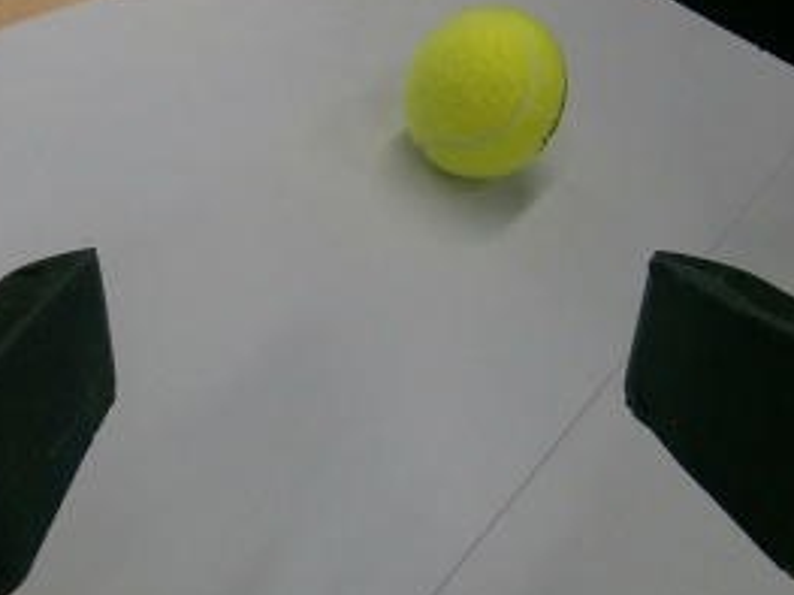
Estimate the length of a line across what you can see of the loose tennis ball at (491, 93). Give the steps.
Physical span ≈ 6.2 cm
Edges: (406, 93), (566, 93)
Span in the image = 566 − 406 = 160 px
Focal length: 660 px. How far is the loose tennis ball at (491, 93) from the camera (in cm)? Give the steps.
Distance from the camera = focal length × physical span / span in the image = 660 × 6.2 / 160 = 25.6 cm
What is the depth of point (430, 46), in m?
0.258
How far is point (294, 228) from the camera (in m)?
0.259
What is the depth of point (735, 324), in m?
0.081
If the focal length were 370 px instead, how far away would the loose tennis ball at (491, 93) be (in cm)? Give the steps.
Distance from the camera = focal length × physical span / span in the image = 370 × 6.2 / 160 = 14.3 cm
